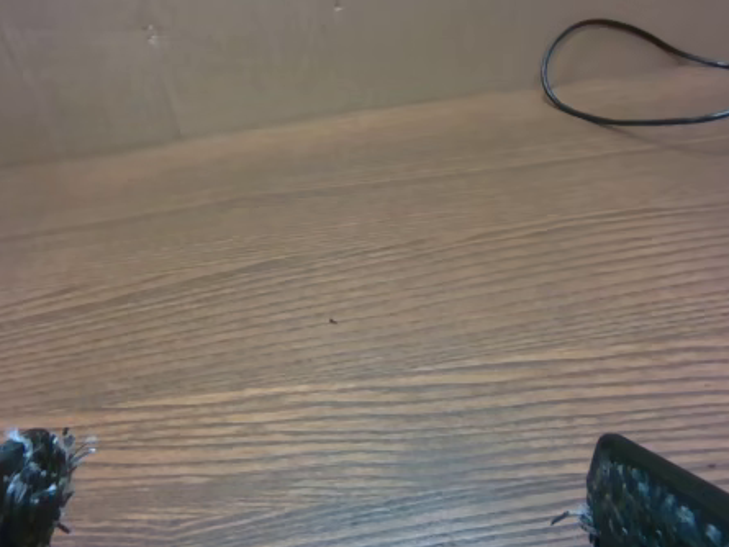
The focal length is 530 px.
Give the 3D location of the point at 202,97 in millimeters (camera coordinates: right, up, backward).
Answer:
(-178, 193, -569)

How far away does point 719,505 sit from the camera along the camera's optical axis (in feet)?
0.23

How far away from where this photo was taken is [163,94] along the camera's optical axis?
563 mm

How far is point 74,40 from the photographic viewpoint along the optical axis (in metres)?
0.52

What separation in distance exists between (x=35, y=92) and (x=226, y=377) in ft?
1.47

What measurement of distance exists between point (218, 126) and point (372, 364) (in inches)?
15.63

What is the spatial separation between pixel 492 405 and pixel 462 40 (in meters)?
0.42

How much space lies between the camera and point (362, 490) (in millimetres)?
248

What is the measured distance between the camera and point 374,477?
0.828 feet

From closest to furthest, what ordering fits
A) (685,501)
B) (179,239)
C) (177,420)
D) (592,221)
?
(685,501) < (177,420) < (592,221) < (179,239)

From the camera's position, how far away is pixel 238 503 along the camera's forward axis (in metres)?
0.25

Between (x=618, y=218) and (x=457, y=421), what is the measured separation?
0.21m

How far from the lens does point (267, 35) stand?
1.759ft

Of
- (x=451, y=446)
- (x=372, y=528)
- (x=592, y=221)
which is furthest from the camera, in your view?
(x=592, y=221)

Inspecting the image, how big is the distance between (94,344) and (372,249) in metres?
0.20

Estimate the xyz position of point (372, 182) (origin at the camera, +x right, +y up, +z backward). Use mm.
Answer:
(6, 79, -463)

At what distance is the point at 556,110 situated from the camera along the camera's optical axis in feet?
1.75

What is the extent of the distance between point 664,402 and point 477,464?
9.9cm

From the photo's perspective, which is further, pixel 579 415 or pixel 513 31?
pixel 513 31

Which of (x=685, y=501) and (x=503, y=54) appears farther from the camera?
(x=503, y=54)

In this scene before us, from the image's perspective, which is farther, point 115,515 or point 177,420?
point 177,420

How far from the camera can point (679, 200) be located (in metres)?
0.40

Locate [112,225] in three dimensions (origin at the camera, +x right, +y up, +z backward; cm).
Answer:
(-22.5, 4.3, -46.0)
